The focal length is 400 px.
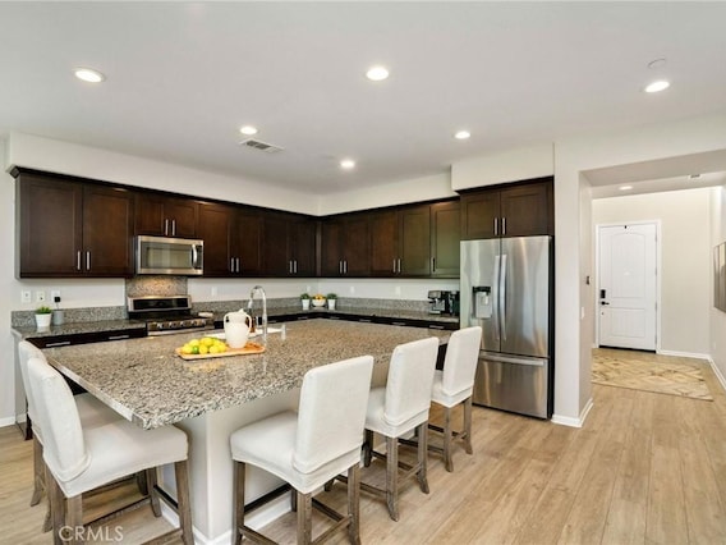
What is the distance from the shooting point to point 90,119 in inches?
121

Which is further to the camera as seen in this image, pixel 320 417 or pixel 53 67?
pixel 53 67

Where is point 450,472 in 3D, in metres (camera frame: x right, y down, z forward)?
(0.60, 1.39, 2.84)

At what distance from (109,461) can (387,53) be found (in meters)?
2.41

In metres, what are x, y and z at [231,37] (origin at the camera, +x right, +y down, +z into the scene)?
(-0.68, -1.21, 2.06)

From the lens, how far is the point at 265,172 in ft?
15.7

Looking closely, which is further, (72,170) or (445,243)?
(445,243)

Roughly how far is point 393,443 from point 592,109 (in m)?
2.76

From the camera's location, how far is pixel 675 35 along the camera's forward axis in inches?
84.1

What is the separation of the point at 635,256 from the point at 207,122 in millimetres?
7262

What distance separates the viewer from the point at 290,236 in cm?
572

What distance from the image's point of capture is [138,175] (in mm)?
4137

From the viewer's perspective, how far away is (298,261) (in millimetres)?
5811

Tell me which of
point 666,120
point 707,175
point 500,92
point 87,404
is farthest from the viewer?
point 707,175

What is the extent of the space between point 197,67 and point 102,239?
2.36 meters

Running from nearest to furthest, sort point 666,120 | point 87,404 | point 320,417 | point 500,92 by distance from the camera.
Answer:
1. point 320,417
2. point 87,404
3. point 500,92
4. point 666,120

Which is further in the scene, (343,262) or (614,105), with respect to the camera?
(343,262)

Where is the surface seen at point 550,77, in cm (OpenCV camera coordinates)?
(116, -121, 256)

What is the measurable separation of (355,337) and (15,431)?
3230 millimetres

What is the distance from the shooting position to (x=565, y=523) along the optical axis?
2306mm

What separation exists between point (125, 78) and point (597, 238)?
7.69 metres

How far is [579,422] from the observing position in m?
3.76

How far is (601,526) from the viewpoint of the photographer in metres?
2.29
